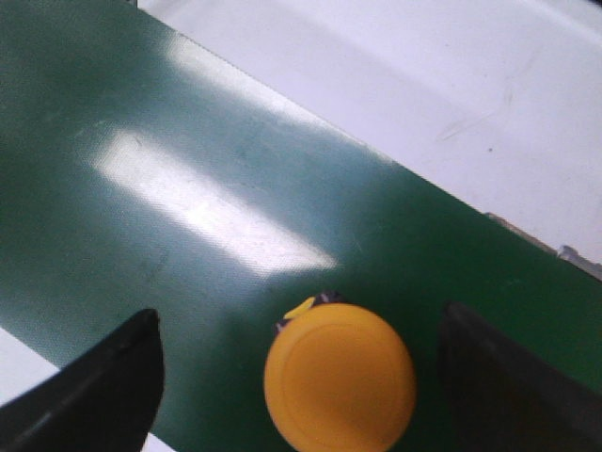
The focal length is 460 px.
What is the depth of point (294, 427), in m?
0.11
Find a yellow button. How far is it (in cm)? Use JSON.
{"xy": [340, 379], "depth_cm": 11.5}
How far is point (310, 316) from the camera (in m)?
0.12
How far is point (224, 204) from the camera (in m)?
0.20
